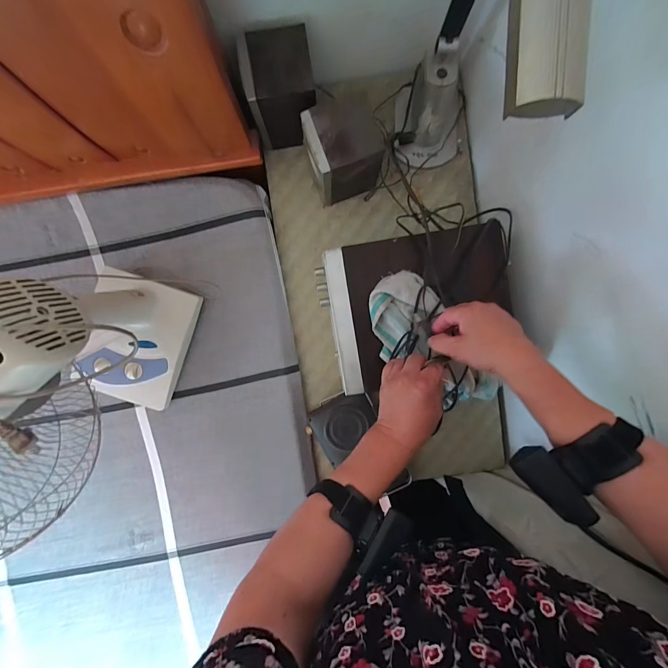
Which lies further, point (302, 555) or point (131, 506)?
point (131, 506)

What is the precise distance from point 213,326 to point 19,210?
0.40 metres

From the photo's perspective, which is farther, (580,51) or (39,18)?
(39,18)

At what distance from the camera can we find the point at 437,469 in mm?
645

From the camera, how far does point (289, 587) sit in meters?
0.27

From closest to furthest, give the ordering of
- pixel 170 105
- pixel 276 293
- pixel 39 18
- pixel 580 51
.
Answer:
pixel 580 51 → pixel 39 18 → pixel 170 105 → pixel 276 293

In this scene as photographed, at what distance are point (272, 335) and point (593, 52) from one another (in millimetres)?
554

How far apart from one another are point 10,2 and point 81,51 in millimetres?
58

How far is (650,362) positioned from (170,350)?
66.1 centimetres

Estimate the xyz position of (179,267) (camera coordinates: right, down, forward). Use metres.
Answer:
(-0.286, -0.122, 0.582)

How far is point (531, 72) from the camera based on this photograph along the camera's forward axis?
24.2cm

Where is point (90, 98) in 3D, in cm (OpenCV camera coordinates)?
(-31.7, -30.7, 41.0)

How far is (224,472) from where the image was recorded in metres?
0.60

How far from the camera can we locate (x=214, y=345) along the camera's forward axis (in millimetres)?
595

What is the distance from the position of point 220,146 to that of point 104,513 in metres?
0.69

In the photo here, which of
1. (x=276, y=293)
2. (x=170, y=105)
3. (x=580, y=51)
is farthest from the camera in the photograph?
(x=276, y=293)

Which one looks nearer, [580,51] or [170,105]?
[580,51]

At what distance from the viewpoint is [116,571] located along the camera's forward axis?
23.24 inches

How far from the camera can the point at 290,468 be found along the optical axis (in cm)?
58.8

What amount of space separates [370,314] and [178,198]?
40.9cm

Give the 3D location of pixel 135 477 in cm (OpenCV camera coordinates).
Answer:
(-37.2, 27.0, 59.0)

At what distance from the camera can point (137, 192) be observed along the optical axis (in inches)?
21.98

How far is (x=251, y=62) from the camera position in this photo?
0.47 m
